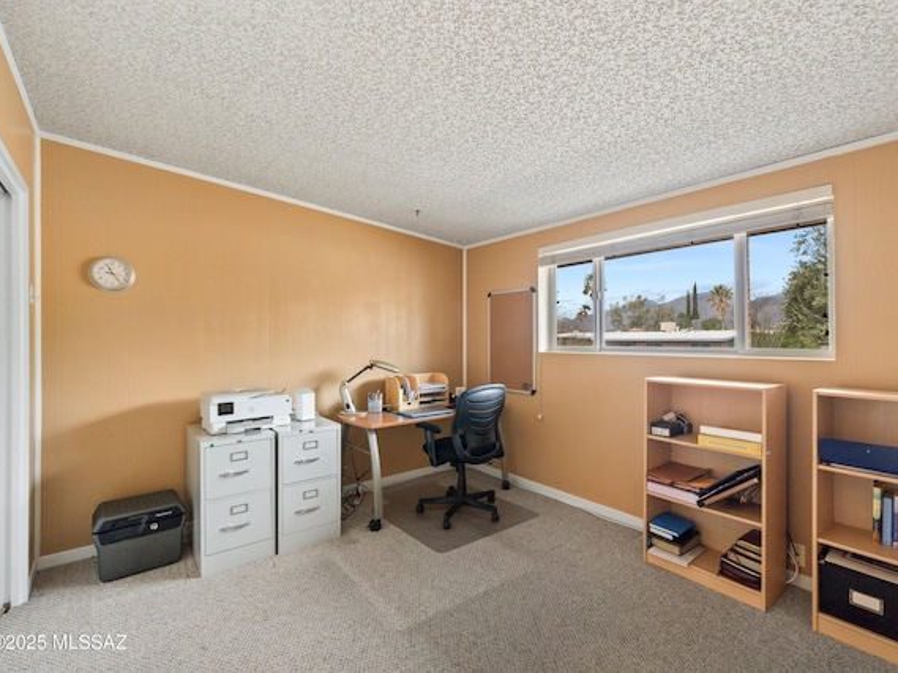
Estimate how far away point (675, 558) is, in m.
2.611
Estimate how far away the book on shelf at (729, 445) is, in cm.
237.4
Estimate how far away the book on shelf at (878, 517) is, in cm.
202.3
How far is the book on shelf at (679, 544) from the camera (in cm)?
264.5
